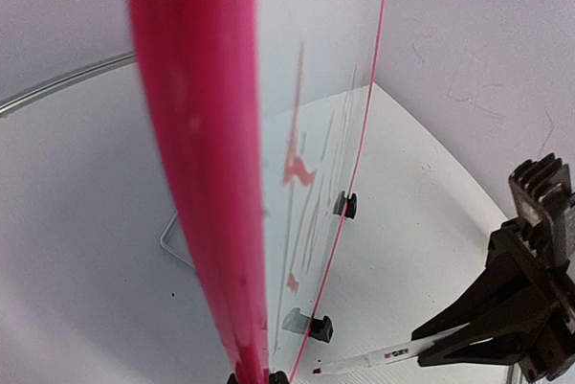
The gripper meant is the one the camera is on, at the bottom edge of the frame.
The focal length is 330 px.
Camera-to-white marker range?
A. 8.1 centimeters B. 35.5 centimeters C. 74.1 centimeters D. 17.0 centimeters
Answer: D. 17.0 centimeters
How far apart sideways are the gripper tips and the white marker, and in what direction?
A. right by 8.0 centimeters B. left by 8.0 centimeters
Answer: A. right by 8.0 centimeters
